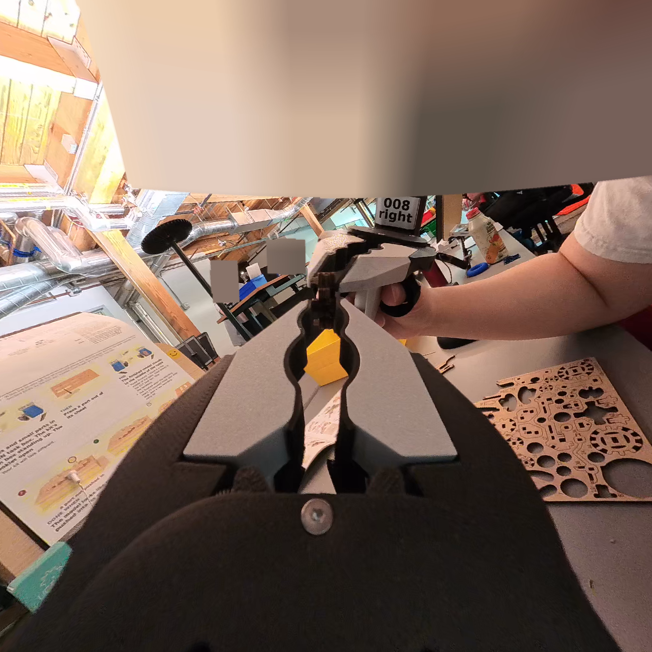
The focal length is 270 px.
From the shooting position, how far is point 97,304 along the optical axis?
148.94 inches

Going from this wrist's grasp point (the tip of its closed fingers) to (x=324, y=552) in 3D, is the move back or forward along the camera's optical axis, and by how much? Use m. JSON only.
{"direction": "back", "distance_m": 0.107}

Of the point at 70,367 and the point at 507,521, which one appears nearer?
the point at 507,521

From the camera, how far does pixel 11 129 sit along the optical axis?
2.296m

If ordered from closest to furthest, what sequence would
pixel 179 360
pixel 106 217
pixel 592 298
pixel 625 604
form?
pixel 625 604 → pixel 592 298 → pixel 179 360 → pixel 106 217

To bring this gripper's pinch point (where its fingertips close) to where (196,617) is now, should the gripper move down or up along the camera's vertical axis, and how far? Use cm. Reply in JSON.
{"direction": "down", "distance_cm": 5.6}

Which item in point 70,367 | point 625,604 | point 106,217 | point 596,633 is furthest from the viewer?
point 106,217

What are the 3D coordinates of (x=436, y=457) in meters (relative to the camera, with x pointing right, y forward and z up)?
(0.026, 0.064, -0.031)

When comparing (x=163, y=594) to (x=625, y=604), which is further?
(x=625, y=604)

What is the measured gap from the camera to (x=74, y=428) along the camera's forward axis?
0.415 m

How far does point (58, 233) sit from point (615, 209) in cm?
417.3

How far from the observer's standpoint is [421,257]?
18.6 centimetres

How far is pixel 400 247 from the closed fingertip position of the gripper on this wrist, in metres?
0.088

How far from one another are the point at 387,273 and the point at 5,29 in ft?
10.583

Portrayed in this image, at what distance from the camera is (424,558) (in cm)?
4.5

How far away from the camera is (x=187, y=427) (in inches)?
2.80

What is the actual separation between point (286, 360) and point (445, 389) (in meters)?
0.051

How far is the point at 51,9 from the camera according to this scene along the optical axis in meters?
1.857

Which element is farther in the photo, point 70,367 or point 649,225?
point 70,367

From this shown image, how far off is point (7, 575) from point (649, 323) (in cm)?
80.8

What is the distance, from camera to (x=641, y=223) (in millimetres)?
239

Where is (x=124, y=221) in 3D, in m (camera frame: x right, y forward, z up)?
(-2.086, 2.832, 1.081)

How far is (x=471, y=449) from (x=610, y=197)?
33.4 centimetres

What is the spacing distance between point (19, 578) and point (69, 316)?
1.633 ft

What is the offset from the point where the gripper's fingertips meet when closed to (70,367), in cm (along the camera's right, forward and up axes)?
(-43.6, 31.5, -8.5)

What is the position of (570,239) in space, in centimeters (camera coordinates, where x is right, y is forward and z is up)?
(28.0, 31.3, 9.9)

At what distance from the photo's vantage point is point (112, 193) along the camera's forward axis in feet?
9.223
